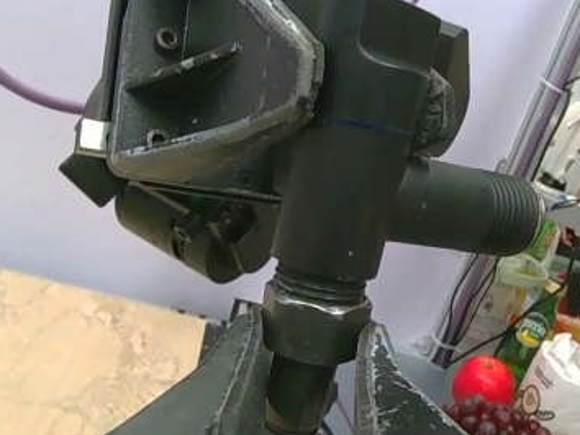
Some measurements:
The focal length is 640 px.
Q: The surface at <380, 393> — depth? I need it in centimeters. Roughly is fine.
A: 10 cm from the camera.
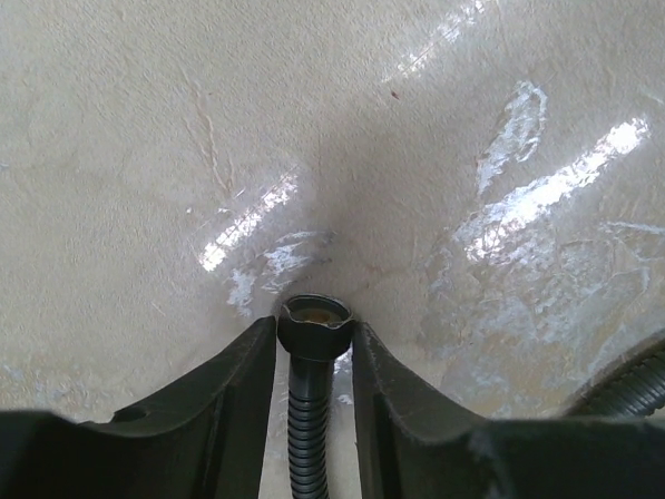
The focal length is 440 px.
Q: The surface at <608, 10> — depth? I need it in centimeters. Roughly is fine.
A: 12 cm from the camera.
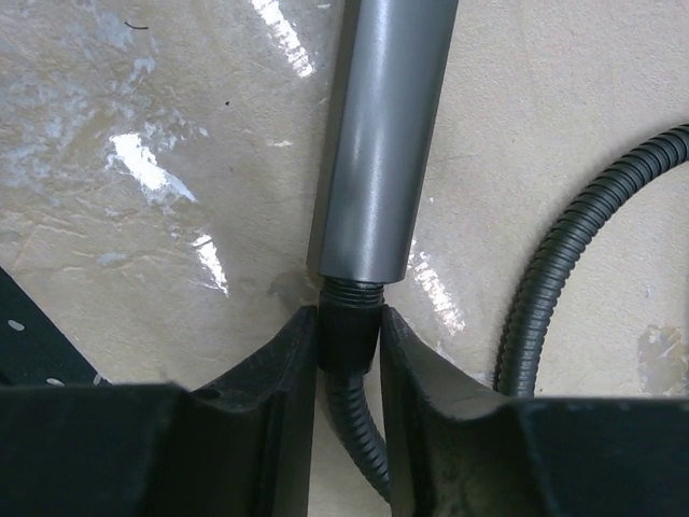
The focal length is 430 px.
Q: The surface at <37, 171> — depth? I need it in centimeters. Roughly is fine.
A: 13 cm from the camera.
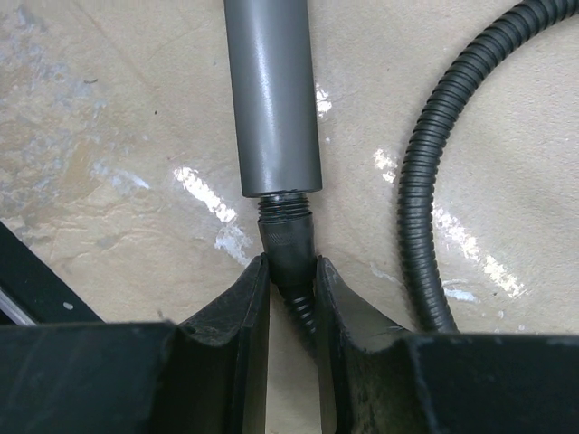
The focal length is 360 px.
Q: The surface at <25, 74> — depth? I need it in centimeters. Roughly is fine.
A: 16 cm from the camera.
